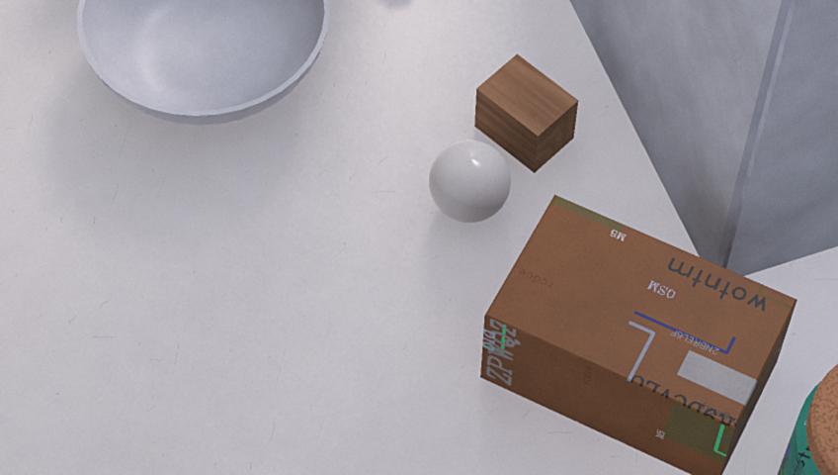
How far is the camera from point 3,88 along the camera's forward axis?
1.11 metres

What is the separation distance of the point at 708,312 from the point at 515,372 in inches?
3.93

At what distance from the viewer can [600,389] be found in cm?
96.3

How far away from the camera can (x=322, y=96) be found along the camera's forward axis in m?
1.11

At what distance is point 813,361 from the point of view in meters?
1.02

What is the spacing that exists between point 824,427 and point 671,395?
0.08 metres

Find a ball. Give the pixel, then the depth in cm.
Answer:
(469,181), 103.0 cm

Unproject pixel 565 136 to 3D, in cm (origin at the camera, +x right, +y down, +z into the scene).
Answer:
(7.8, -5.4, 108.1)

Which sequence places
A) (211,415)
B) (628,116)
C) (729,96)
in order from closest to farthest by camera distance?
(729,96)
(211,415)
(628,116)

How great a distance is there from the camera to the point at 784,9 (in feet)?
2.81

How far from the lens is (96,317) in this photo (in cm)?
103.2

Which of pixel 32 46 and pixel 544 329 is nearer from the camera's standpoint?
pixel 544 329

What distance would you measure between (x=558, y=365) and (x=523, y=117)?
0.508 feet

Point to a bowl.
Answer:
(202, 53)

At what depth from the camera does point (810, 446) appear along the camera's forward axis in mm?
892

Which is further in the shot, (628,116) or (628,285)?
(628,116)

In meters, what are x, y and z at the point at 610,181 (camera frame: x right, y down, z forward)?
(0.102, -0.030, 1.078)

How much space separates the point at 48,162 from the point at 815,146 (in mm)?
405

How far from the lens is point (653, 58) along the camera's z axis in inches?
40.60
